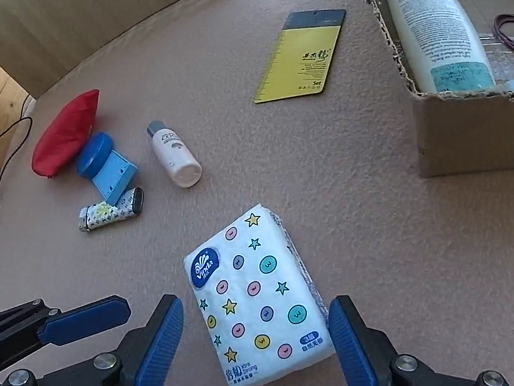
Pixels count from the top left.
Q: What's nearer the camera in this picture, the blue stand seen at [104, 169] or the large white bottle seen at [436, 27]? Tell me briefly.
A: The large white bottle, by the look of it.
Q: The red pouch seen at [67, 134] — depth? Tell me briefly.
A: 0.275 metres, roughly.
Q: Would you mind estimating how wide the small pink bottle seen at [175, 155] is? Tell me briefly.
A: About 0.022 metres across.
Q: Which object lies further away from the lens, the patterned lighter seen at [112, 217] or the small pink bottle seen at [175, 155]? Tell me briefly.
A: The patterned lighter is farther.
